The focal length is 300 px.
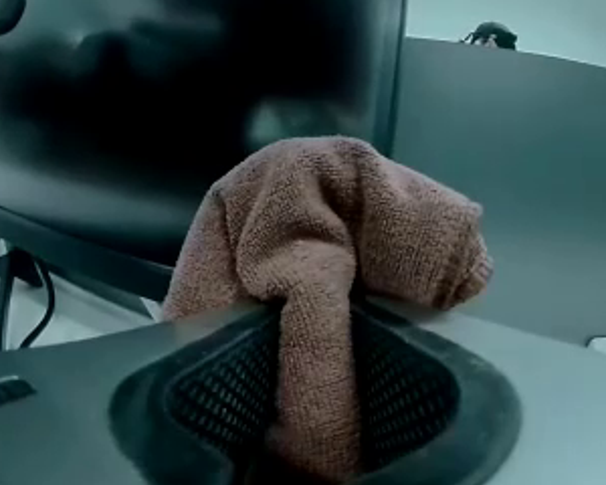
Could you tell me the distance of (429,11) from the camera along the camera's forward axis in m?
2.229

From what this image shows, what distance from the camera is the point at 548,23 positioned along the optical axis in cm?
195.0

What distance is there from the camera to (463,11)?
2142 millimetres

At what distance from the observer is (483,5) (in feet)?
6.758
